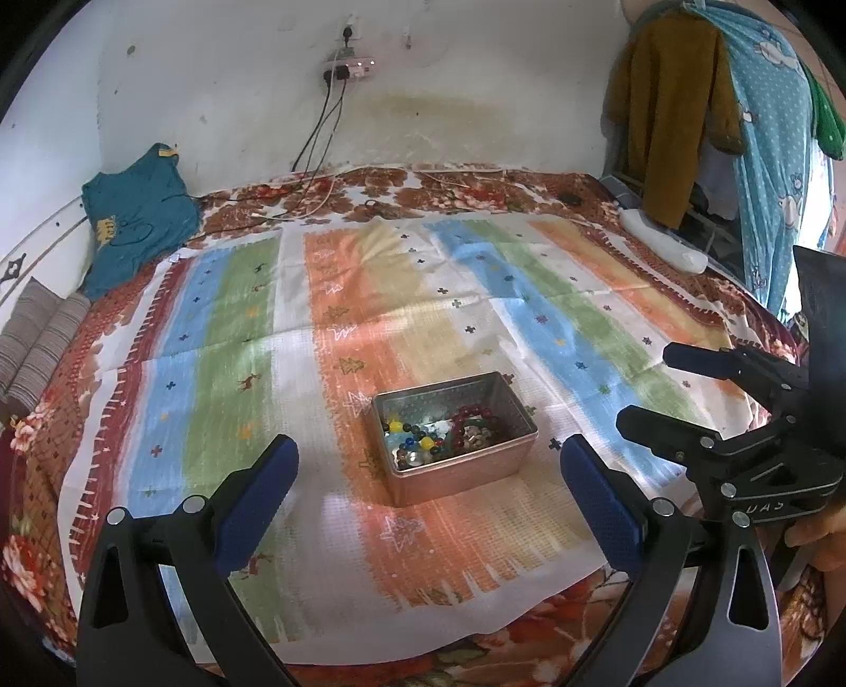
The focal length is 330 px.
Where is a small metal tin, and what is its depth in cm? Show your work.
Pixel: (433, 401)
Edge pixels: (440, 382), (469, 488)
Span in the image = sqrt((469 - 440)**2 + (488 - 382)**2) = 110 px
Actual span ~ 11.1 cm
Depth = focal length * actual span / span in the image = 330 * 11.1 / 110 = 33.3 cm
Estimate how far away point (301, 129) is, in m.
0.84
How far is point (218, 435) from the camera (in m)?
0.31
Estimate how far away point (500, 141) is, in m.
1.06
